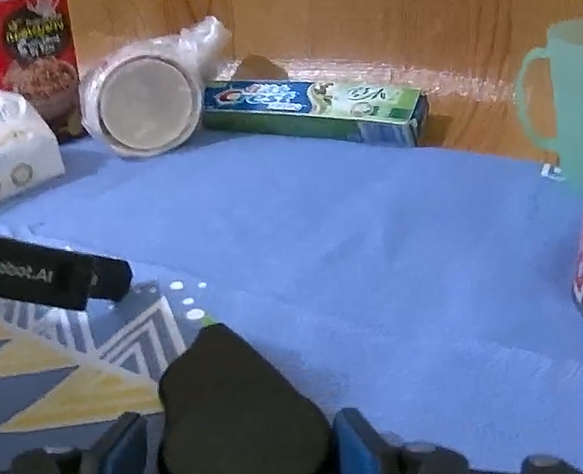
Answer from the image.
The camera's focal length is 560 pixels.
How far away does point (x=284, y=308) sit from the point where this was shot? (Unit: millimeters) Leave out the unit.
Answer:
221
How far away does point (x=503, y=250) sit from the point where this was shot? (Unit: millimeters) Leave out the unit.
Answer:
251
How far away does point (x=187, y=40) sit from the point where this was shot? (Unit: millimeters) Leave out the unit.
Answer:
466
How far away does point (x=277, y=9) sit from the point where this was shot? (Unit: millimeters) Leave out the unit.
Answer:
493
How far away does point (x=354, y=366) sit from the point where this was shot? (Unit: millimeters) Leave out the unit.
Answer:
186
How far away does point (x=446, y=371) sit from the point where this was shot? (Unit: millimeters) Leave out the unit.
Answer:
178
